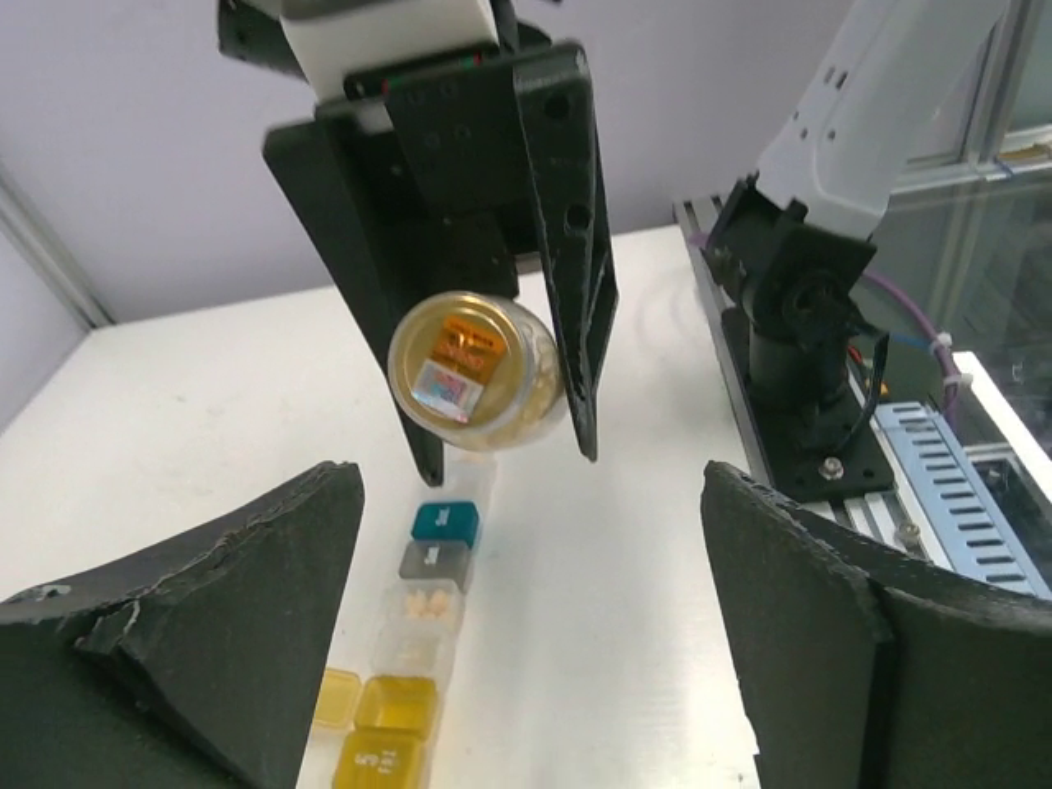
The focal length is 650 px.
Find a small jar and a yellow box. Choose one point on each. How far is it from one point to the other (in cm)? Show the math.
Small jar: pixel (472, 360), depth ≈ 17.6 cm
Yellow box: pixel (396, 702), depth ≈ 32.9 cm
Offset across the image ≈ 17.4 cm
Depth offset = 32.9 − 17.6 = 15.3 cm
Total distance = √(offset across the image² + depth offset²) = √(17.4² + 15.3²) = 23.2 cm
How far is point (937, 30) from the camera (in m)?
0.292
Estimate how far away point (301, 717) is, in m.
0.116
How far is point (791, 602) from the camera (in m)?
0.097
